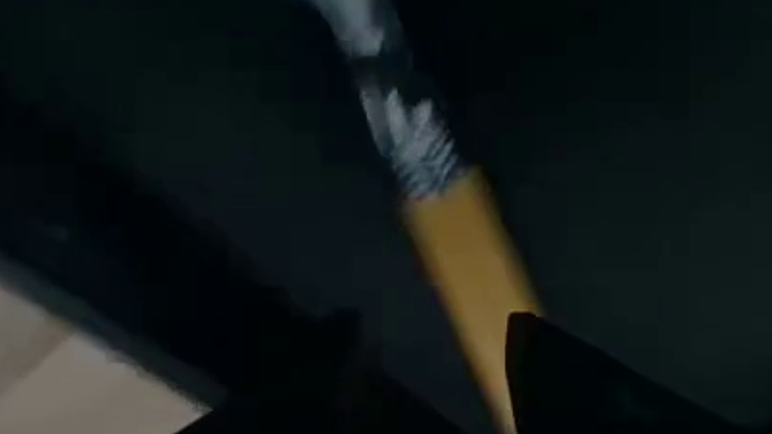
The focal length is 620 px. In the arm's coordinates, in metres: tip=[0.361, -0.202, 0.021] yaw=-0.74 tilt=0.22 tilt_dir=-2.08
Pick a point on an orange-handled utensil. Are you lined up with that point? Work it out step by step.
Orange-handled utensil: pixel (469, 271)
Spot straight below the gripper: (433, 288)
Gap right in the image ≈ 0.007 m
Gap up in the image ≈ 0.005 m
Image right, in the arm's axes = (cos(yaw), sin(yaw)) = (cos(-0.74), sin(-0.74)) = (0.738, -0.674)
Image up, in the arm's axes = (-sin(yaw), cos(yaw)) = (0.674, 0.738)
Move = gap right × image right + gap up × image up = 0.007 × (0.738, -0.674) + 0.005 × (0.674, 0.738) = (0.009, -0.001) m
New position = tip + move = (0.361, -0.202) + (0.009, -0.001) = (0.370, -0.203) m
Length of the move = √(0.009² + (-0.001)²) = 0.009 m
Lined up (within 0.02 m)? 0.009 < 0.02, so yes
